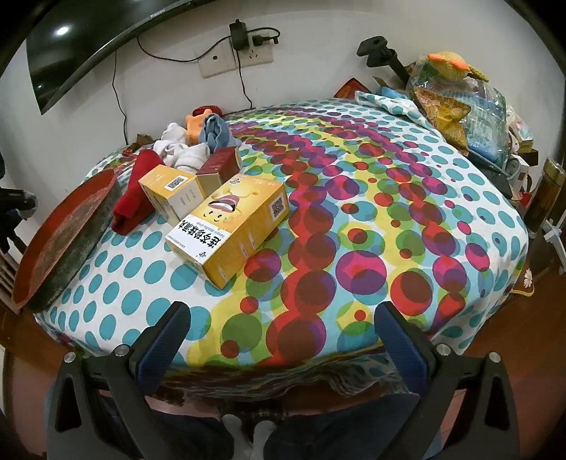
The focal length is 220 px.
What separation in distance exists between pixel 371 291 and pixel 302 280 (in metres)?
0.045

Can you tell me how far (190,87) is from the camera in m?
0.407

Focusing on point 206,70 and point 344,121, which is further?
point 206,70

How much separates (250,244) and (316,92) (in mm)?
474

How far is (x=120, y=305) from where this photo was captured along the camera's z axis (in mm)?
145

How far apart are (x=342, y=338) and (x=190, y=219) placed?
0.426 ft

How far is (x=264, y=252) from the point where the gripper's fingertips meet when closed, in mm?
42

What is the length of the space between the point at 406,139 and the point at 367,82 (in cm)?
29.4

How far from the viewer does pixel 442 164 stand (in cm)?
20.3

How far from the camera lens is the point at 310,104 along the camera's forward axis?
0.422m

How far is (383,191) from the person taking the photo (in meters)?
0.183

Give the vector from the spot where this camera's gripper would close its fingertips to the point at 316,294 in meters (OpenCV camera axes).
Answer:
(0.020, -0.003, 0.000)

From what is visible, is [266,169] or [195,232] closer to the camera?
[195,232]

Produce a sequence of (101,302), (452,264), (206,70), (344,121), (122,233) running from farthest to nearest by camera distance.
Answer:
1. (206,70)
2. (344,121)
3. (122,233)
4. (101,302)
5. (452,264)

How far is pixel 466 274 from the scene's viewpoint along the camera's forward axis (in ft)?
0.371

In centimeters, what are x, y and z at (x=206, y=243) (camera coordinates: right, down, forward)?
(-4.8, 0.2, 13.1)

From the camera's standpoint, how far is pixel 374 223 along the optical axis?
15.9 centimetres

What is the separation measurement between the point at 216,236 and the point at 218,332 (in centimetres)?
6.1

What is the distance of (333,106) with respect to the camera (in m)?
0.393

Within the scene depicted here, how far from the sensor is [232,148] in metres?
0.234

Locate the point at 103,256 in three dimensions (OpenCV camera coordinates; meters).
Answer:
(-0.211, 0.018, 0.194)

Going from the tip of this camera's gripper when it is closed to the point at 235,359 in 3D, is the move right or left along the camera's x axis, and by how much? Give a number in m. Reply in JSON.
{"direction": "left", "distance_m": 0.028}

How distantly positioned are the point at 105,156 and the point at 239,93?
485mm

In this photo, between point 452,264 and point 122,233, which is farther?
point 122,233

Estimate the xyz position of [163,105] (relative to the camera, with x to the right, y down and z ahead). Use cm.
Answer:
(-31.0, -35.4, 42.8)

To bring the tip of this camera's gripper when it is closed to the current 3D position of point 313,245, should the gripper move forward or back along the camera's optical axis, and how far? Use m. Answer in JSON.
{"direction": "forward", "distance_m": 0.026}

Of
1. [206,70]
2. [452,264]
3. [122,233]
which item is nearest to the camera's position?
[452,264]
